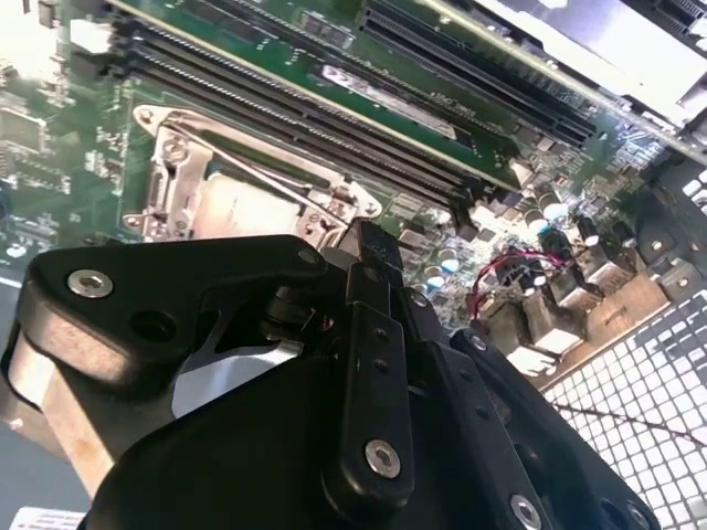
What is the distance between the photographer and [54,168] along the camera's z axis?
0.183m

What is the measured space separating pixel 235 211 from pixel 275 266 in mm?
90

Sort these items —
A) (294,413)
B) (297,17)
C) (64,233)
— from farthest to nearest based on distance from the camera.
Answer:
(64,233) > (297,17) > (294,413)

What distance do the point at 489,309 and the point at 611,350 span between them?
0.059 m

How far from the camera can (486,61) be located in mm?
143

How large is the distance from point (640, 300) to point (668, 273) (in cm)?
1.6

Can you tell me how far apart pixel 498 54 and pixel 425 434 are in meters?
0.124

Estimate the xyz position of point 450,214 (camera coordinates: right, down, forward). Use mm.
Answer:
(41, -21, 183)

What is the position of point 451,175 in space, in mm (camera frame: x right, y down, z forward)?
(39, -35, 171)

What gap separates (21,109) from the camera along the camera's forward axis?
16.5cm

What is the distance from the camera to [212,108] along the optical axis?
15.9cm

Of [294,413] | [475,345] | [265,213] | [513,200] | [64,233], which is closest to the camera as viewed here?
[294,413]

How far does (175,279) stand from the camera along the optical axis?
0.081m

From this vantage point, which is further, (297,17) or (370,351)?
(297,17)

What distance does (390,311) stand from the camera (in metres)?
0.118

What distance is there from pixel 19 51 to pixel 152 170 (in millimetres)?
56

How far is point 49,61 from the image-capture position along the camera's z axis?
0.499 feet

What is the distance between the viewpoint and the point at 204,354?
0.094 meters

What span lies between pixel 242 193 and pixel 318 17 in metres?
0.072

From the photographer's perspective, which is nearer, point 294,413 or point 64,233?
point 294,413

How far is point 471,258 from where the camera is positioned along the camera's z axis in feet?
0.678

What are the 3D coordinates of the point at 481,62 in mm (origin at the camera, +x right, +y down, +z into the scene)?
(42, -66, 141)

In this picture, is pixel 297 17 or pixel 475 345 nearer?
pixel 475 345
